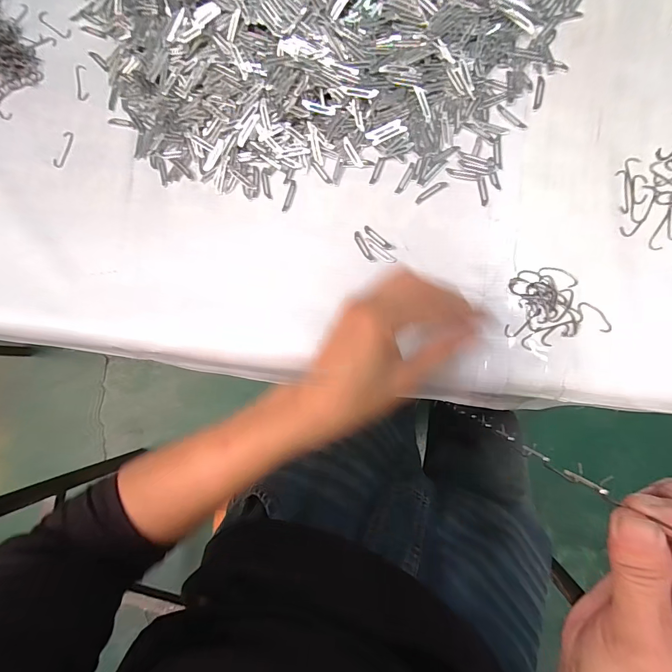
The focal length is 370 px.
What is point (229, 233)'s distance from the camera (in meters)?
0.372

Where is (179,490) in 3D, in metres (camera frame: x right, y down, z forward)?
(-0.100, 0.098, 0.237)

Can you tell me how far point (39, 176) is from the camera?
1.284 feet

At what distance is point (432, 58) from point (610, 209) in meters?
0.206

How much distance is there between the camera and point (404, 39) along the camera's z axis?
1.111 ft

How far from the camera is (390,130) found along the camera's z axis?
34.8 centimetres

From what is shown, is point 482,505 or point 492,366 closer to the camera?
point 492,366

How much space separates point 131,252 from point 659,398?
506mm

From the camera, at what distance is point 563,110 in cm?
33.2

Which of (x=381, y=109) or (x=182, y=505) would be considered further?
(x=381, y=109)

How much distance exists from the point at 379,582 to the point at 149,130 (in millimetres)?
478

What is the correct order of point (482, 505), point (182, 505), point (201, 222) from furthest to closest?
point (482, 505) → point (201, 222) → point (182, 505)

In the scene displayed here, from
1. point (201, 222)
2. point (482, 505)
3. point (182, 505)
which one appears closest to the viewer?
point (182, 505)

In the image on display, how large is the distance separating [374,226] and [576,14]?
258mm

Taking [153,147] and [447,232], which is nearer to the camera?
[447,232]

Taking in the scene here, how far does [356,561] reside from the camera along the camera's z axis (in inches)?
12.55

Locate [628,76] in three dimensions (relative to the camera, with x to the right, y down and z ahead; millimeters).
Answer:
(255, -226, 325)

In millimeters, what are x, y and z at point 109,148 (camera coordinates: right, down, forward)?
(-234, -194, 386)

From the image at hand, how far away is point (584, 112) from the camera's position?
32.9cm

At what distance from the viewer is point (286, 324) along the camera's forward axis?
0.354 meters

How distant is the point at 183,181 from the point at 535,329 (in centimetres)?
36.5

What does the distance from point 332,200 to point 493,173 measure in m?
0.148

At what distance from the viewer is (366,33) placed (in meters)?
0.340
